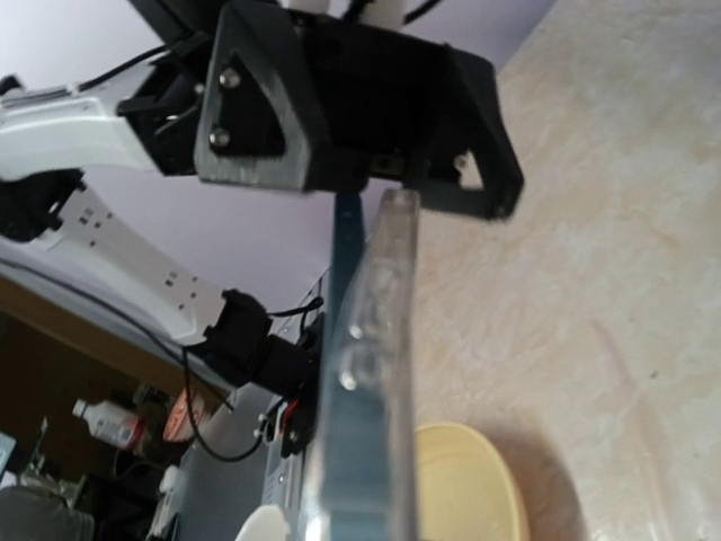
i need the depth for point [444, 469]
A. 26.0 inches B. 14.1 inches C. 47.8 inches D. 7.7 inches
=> B
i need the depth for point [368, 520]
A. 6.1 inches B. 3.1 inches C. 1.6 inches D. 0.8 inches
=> B
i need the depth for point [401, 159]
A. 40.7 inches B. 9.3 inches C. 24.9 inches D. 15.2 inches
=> B
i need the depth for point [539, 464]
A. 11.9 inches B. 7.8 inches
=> A
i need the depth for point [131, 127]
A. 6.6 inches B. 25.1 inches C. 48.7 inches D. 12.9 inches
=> D
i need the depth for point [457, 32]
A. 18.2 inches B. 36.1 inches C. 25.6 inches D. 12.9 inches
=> C
